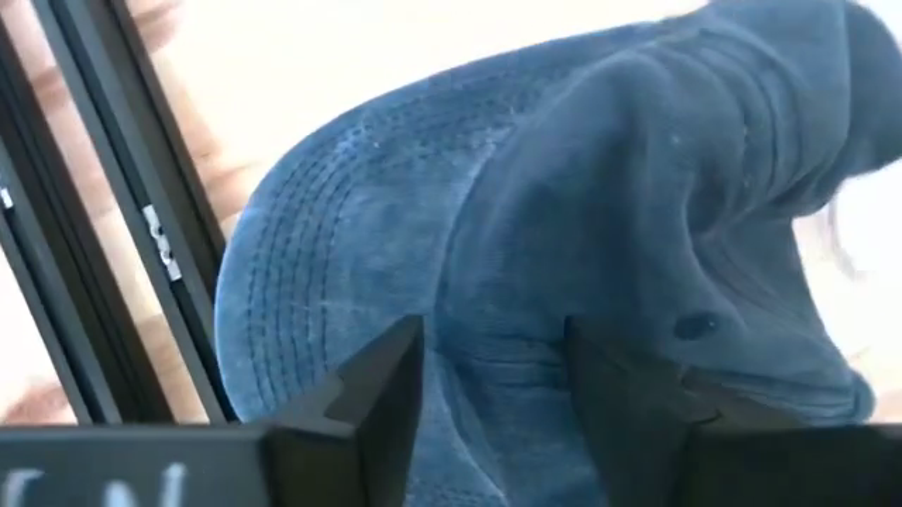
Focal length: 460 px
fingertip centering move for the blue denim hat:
1.8 centimetres to the right, 3.7 centimetres up
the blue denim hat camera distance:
10.1 centimetres
